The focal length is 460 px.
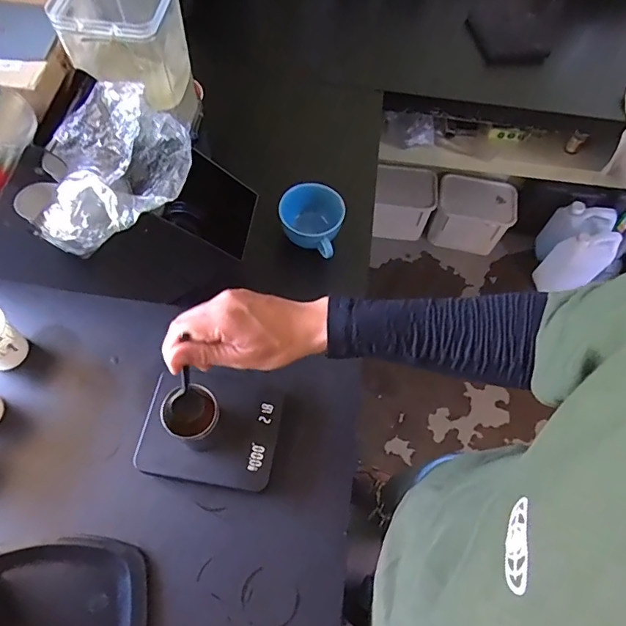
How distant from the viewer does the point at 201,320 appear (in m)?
0.40

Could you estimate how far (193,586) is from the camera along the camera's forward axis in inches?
20.36

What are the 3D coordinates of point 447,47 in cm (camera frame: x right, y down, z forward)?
(30.0, -59.3, 103.4)

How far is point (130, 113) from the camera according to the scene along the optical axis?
17.08 inches

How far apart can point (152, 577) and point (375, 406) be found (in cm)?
109.1

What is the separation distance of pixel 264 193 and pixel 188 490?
2.152 ft

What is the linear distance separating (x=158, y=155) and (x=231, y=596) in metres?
0.50

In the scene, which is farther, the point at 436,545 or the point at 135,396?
the point at 135,396

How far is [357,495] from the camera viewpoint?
1.36 m

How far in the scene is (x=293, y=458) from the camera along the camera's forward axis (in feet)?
1.86

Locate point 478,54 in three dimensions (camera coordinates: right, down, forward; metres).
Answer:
(0.357, -0.559, 1.002)

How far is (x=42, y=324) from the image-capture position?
63.9 cm

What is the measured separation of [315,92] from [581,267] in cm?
121.5

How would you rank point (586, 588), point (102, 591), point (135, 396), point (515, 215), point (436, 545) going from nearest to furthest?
1. point (586, 588)
2. point (436, 545)
3. point (102, 591)
4. point (135, 396)
5. point (515, 215)

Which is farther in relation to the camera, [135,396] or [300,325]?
[135,396]

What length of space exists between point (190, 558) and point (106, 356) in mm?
278

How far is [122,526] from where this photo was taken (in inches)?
21.10

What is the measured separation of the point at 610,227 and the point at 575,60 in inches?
35.88

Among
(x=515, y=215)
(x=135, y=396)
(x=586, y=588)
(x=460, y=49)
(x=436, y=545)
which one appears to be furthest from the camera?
(x=515, y=215)

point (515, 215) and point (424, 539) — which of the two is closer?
point (424, 539)

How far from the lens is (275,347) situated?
0.41m

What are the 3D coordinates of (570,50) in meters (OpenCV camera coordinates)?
(0.551, -0.562, 0.992)

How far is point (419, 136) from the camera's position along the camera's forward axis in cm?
104.8
